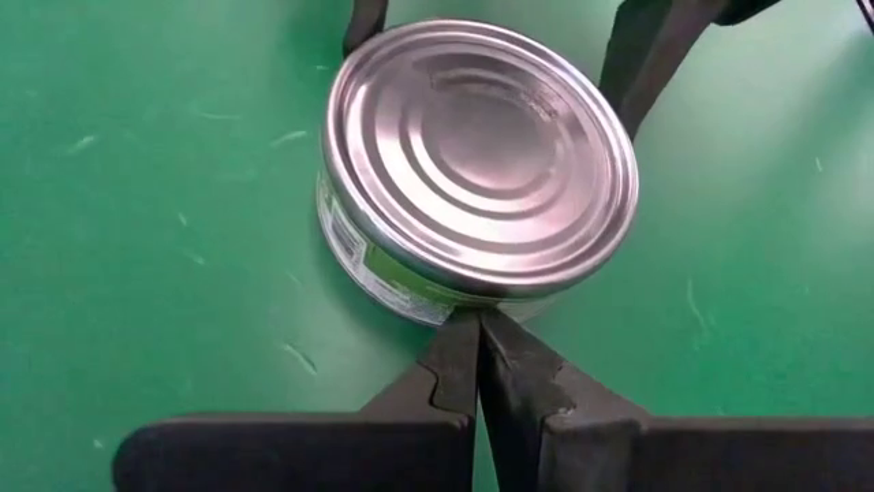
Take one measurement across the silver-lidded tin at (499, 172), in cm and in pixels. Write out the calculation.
True size ≈ 7.5 cm
Edge pixels: (325, 172), (637, 172)
Apparent size = 637 - 325 = 312 px
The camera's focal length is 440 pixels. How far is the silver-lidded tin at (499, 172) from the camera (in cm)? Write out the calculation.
Distance = focal length * true size / apparent size = 440 * 7.5 / 312 = 10.6 cm
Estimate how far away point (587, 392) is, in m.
0.063
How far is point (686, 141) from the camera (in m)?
0.184
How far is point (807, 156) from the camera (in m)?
0.201
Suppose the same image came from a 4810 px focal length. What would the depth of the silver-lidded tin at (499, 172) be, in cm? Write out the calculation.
Distance = focal length * true size / apparent size = 4810 * 7.5 / 312 = 115.6 cm
